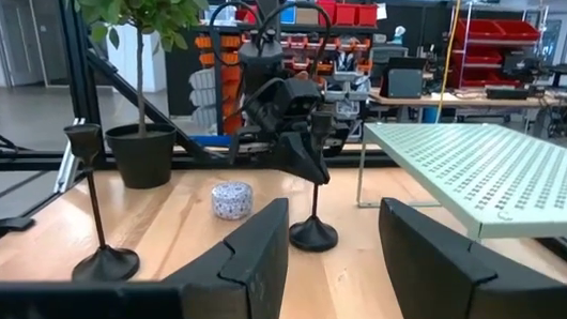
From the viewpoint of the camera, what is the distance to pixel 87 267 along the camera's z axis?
39.1cm

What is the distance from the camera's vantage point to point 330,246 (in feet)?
1.463

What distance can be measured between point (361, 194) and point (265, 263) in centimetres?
55.5

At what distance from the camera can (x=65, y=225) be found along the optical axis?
1.656ft

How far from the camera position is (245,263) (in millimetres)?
66

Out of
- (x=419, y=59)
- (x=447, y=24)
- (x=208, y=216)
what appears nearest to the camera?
(x=208, y=216)

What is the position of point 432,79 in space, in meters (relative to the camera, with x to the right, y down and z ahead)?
(1.234, -0.658, 2.790)

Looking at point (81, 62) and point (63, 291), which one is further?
point (81, 62)

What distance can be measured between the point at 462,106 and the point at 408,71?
1.494 ft

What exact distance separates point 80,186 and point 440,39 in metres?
4.831

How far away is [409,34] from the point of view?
4.488 m

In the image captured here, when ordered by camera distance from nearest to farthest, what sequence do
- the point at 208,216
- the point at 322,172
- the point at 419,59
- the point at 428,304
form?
1. the point at 428,304
2. the point at 322,172
3. the point at 208,216
4. the point at 419,59

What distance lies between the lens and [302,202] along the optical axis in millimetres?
576

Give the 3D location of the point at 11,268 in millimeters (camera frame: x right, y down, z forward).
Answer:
(-311, 124, 411)

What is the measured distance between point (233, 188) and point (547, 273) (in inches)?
16.46

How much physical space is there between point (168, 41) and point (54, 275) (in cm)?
40.3

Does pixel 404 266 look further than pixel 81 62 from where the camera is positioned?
No

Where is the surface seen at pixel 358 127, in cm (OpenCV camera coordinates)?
(52.5, -21.9, 238.3)

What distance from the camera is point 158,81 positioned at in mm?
3832

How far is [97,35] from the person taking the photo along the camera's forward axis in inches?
23.85

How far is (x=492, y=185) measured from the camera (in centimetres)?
29.5

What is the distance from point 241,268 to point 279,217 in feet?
0.088

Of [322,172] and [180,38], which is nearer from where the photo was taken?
[322,172]
